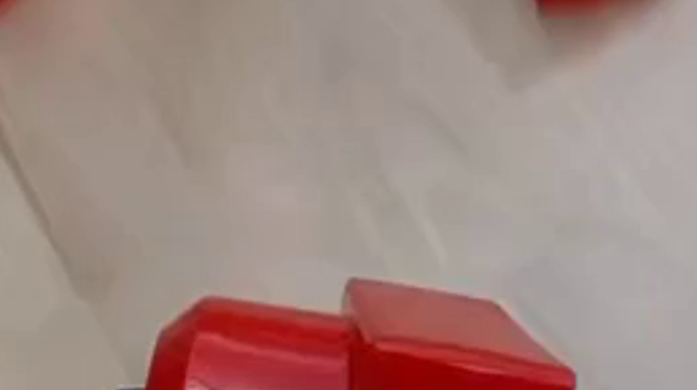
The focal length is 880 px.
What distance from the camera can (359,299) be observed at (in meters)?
0.10

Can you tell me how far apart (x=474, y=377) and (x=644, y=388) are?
0.569ft

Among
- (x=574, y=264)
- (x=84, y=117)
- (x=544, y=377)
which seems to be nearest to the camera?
(x=544, y=377)

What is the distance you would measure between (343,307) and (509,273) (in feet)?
0.50

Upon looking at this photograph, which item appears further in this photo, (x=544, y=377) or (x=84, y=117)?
(x=84, y=117)

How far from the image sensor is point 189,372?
0.266ft

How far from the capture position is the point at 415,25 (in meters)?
0.28

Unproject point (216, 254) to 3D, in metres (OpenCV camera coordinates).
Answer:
(-0.040, 0.018, 0.259)

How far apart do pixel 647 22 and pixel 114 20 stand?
0.17 meters

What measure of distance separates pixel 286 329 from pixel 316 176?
18.0 cm

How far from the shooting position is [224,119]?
0.27 m

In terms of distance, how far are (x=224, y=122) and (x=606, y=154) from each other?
112mm

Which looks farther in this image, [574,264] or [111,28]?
[111,28]

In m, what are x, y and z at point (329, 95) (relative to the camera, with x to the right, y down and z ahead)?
(-0.007, -0.030, 0.274)

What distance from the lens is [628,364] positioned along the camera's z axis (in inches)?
9.39

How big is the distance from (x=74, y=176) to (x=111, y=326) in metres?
0.05

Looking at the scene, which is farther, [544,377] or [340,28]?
[340,28]

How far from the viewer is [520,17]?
0.28m

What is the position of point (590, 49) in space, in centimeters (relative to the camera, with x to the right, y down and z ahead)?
(6.9, -4.2, 27.1)

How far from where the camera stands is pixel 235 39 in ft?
0.93

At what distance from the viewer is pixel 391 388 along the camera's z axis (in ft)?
0.26

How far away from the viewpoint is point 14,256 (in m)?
0.26

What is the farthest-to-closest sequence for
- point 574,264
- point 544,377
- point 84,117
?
point 84,117, point 574,264, point 544,377
